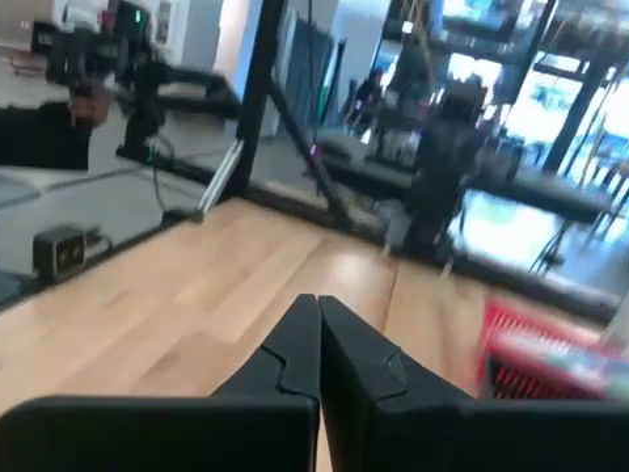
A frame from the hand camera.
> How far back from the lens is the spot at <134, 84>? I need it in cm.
Roughly 76.6 centimetres from the viewpoint.
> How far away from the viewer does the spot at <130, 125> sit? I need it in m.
I'd estimate 0.830 metres.
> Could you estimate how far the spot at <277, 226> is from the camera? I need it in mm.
743 millimetres or so.
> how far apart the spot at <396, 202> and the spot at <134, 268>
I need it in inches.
Roughly 29.1 inches.
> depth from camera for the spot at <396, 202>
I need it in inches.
42.8 inches from the camera.
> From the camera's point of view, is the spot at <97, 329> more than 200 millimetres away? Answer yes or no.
yes
